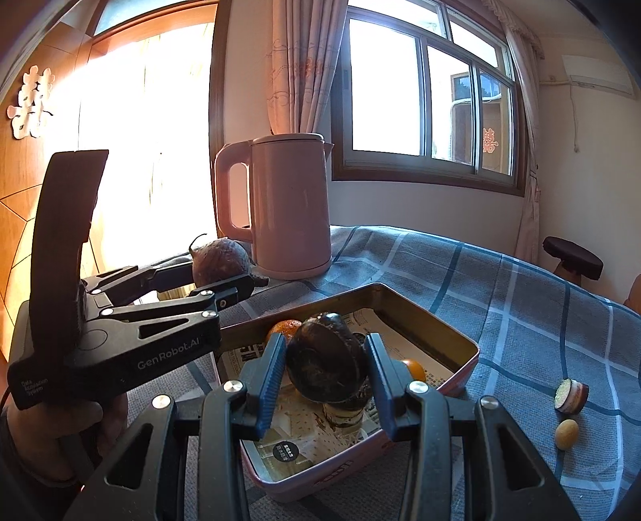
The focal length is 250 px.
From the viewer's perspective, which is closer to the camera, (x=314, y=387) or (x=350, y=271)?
(x=314, y=387)

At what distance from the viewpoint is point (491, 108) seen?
128.0 centimetres

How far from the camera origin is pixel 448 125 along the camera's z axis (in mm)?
1248

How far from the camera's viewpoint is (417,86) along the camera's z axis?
1072mm

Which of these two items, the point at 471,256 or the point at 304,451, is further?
the point at 471,256

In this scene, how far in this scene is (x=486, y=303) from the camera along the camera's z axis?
290 mm

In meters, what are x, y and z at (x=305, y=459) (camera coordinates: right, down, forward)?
(-0.013, 0.131, 0.140)

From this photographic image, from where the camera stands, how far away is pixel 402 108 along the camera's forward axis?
1.121m

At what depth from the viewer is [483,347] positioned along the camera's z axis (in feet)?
0.757

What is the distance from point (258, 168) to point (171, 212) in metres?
1.552

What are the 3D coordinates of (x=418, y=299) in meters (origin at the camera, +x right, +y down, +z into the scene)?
(0.134, 0.033, 0.328)

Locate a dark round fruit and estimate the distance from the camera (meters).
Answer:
(327, 367), 0.104 meters

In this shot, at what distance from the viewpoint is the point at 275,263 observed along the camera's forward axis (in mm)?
390

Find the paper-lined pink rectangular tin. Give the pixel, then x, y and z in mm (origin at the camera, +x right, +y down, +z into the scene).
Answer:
(461,375), at (109, 78, 160)

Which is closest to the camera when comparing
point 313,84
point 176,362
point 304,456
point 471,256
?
point 176,362

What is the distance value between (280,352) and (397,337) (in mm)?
187

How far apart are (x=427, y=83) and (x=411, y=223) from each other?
0.910 meters

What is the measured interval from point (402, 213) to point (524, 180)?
1453 millimetres

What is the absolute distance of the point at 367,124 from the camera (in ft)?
3.652
